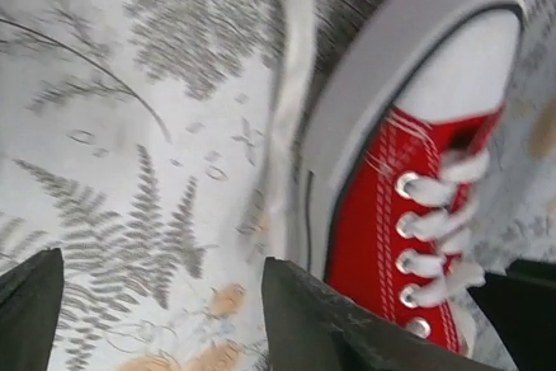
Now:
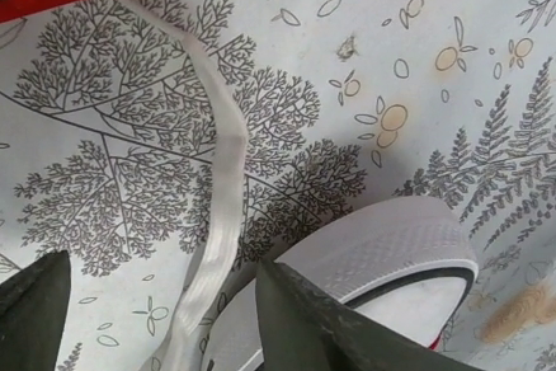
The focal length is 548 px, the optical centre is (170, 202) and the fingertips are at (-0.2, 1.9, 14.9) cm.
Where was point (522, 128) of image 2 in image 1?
out of view
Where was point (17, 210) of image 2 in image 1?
[128, 31]
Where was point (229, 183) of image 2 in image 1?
out of view
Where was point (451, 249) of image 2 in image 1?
out of view
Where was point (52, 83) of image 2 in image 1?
out of view
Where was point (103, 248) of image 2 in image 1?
[201, 68]
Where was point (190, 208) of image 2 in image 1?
[266, 19]
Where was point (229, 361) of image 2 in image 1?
[329, 159]
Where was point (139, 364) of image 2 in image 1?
[244, 199]
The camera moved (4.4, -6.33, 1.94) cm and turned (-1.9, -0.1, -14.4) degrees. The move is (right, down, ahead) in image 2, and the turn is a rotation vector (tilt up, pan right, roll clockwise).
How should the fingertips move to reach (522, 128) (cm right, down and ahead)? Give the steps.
Same point in image 1: out of view, so can't triangulate
Estimated depth: about 21.1 cm
Right of the camera: about 13.7 cm
Down from the camera: about -2.9 cm
Offset = (right, down, depth) - fingertips = (13.7, -2.9, 21.1) - (-0.2, 1.9, 14.9) = (13.9, -4.8, 6.2) cm
Between the fingers? no
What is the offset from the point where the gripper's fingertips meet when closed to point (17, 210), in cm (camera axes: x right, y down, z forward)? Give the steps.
Same point in image 1: (128, 31)
Lens distortion: small
Without the rotation = (128, 31) rotated by (1.9, 0.1, 14.4) degrees = (175, 6)
Disparity in y = 6 - 210 = -204 px
Pixels from centre = 6 - 202 = -196 px
Depth = (focal length * move down - pixels from centre * move ahead) / disparity = (548 * (-6.33) - (-196) * 1.94) / (-204) = (-3468.84 - (-380.24)) / (-204) = -3088.6 / (-204) = 15.1 cm
Right of the camera = (x - centre x) * depth / focal length = (17 - 170) * 15.1 / 548 = -4.2 cm
Down from the camera = (y - centre y) * depth / focal length = (210 - 202) * 15.1 / 548 = 0.2 cm
Offset = (right, down, depth) - fingertips = (-4.2, 0.2, 15.1) - (-0.2, 1.9, 14.9) = (-4.0, -1.7, 0.2) cm
Between the fingers? maybe
